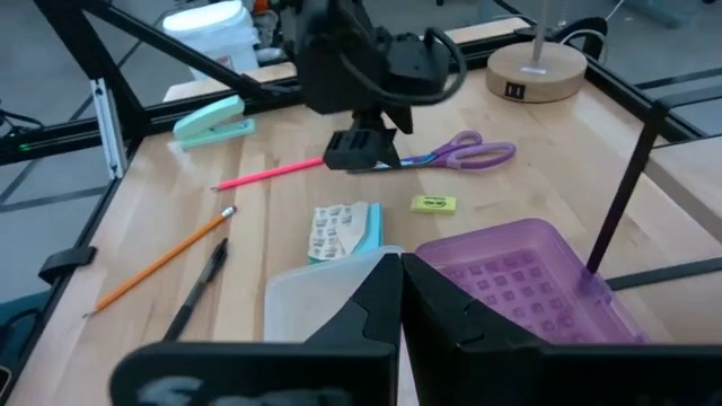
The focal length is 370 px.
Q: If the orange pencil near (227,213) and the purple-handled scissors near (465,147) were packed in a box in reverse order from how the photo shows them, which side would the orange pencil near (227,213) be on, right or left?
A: right
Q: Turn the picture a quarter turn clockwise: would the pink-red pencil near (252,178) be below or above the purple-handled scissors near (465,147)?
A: above
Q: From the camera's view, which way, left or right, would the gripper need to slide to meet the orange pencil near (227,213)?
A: left
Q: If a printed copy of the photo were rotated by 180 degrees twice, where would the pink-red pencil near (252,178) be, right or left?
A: left
